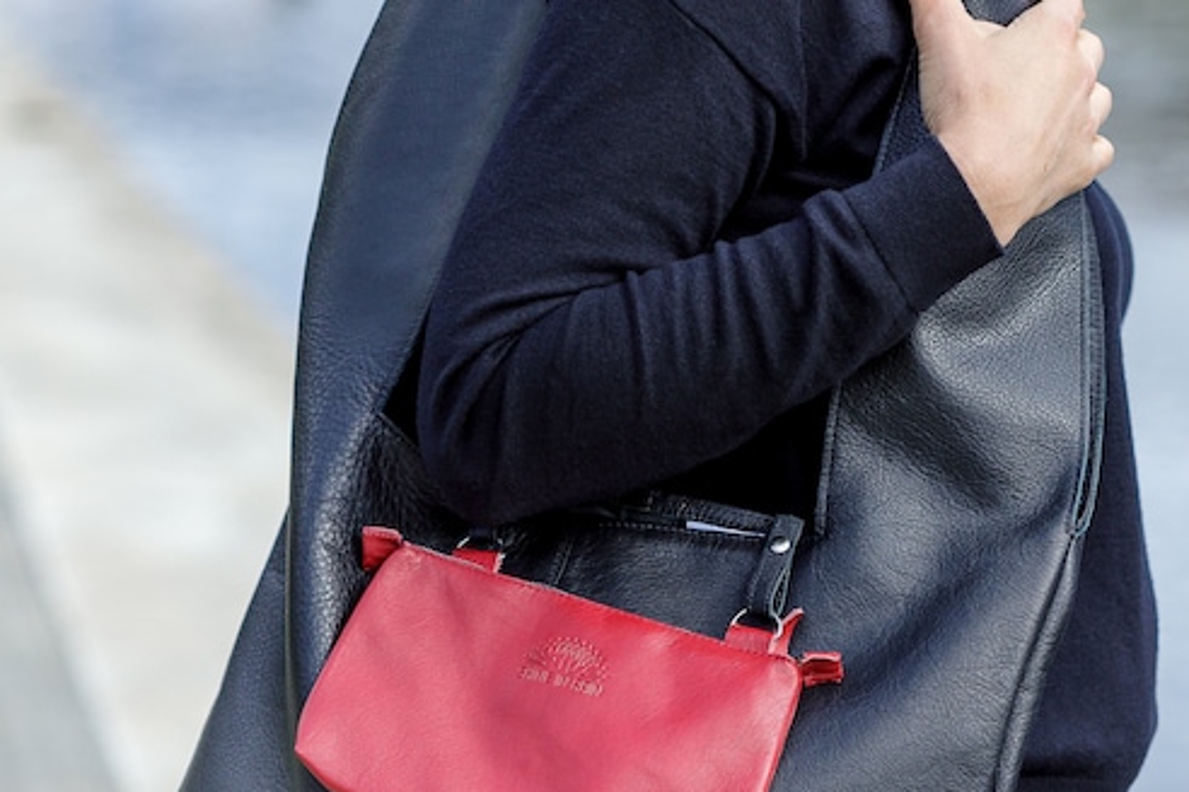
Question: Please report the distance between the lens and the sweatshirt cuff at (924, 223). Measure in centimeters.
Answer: 157.6 centimeters

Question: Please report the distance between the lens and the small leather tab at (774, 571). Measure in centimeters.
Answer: 160.2 centimeters

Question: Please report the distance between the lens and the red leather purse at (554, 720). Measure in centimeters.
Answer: 162.7 centimeters

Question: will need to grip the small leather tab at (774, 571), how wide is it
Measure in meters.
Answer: 0.015 meters

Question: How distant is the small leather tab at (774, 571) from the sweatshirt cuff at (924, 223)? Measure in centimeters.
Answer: 16.9 centimeters

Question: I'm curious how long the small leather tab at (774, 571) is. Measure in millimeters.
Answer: 48 millimeters

